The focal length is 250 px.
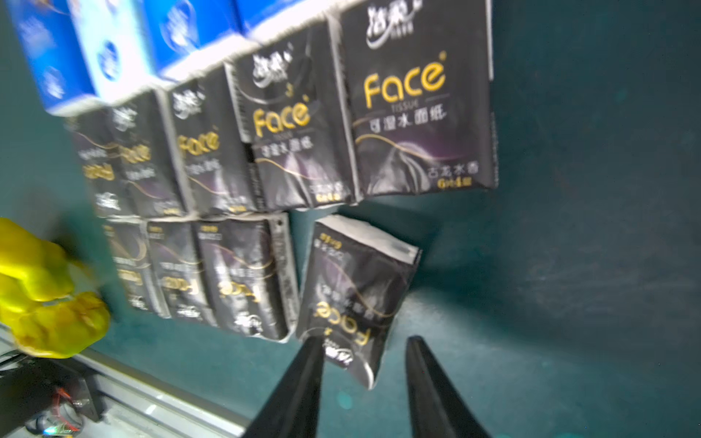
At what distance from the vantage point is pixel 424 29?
0.250ft

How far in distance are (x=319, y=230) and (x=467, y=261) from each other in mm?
64

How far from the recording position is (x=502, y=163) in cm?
9.3

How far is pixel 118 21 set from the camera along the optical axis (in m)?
0.114

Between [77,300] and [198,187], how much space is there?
0.710 ft

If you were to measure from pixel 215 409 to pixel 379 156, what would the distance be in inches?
9.49

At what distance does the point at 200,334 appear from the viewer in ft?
0.626

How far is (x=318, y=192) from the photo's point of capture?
10.0 cm

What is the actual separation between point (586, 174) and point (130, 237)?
0.773 feet

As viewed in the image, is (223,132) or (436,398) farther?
(223,132)

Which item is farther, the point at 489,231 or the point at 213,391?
the point at 213,391

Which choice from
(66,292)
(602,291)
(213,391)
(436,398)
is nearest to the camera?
(436,398)

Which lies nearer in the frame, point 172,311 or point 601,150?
point 601,150

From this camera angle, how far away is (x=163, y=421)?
0.795 ft

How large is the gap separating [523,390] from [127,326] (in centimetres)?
31.6

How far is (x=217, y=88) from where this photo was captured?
0.107 metres

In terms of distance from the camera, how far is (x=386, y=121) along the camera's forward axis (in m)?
0.086

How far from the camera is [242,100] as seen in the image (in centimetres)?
10.3

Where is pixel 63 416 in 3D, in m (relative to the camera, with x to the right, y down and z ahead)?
(-0.361, 0.232, 0.306)

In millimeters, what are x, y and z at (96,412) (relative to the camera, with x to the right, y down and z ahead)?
(-301, 215, 288)

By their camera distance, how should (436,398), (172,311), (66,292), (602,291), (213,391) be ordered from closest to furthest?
1. (436,398)
2. (602,291)
3. (172,311)
4. (213,391)
5. (66,292)

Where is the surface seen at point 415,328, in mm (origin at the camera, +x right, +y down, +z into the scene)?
(30, 51, 120)

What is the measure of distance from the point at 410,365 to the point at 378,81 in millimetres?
94
